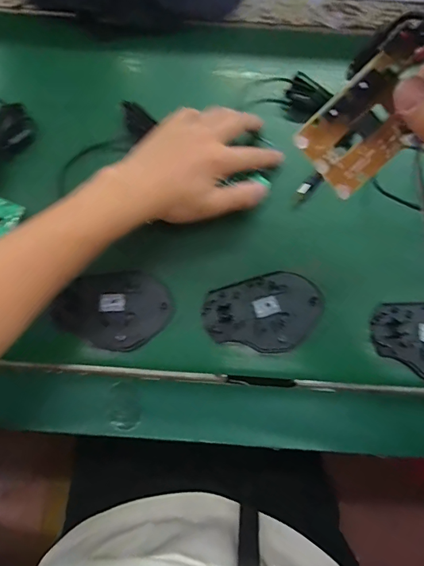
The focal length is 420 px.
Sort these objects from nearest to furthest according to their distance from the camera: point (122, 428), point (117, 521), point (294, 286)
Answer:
point (122, 428) < point (294, 286) < point (117, 521)

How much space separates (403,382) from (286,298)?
5.10 inches

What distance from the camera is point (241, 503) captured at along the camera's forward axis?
472 millimetres

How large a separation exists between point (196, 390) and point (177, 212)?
6.41 inches

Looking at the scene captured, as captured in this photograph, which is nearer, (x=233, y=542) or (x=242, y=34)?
(x=233, y=542)

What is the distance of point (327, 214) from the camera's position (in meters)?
0.442

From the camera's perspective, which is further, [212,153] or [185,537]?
[185,537]

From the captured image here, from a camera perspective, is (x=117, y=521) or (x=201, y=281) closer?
(x=201, y=281)

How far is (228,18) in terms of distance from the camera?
508 millimetres

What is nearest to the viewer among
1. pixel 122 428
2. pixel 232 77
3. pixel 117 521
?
pixel 122 428

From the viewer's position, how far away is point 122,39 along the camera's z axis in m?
0.491

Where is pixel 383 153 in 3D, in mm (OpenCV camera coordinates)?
(89, -67, 220)

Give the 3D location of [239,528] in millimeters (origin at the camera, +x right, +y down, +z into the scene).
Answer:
(29, 260, 448)

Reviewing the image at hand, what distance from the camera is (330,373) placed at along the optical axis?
388mm

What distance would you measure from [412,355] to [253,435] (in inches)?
6.46

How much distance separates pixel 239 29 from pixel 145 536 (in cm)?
58.9

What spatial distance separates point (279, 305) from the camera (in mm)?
401

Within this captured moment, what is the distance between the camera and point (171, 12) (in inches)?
19.48

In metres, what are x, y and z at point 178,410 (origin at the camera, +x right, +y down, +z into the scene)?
(-0.030, 0.113, 0.375)

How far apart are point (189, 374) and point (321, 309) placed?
0.139 meters

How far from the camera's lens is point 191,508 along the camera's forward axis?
47.5 cm

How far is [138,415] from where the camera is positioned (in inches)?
14.56

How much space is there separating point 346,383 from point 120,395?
0.204 m
